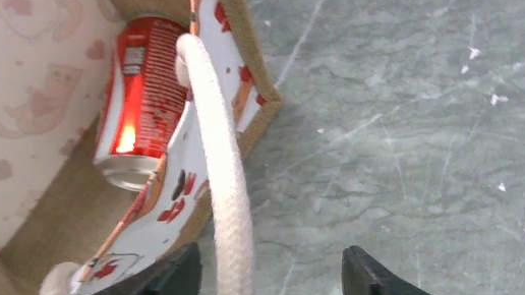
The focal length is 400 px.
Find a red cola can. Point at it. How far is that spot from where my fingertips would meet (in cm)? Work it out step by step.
Where the fingertips would meet: at (278, 249), depth ≈ 14.9 cm
Red cola can: at (143, 106), depth ≈ 25.5 cm
Forward = object depth - fingertip depth = 25.5 - 14.9 = 10.6 cm
Right of the fingertips ≈ -8.8 cm
Down from the fingertips ≈ -8.0 cm
Total distance = √(forward² + right² + down²) = √(10.6² + (-8.8)² + (-8.0)²) = 15.9 cm
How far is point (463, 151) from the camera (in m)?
0.285
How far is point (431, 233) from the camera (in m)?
0.274
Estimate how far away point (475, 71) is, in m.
0.298
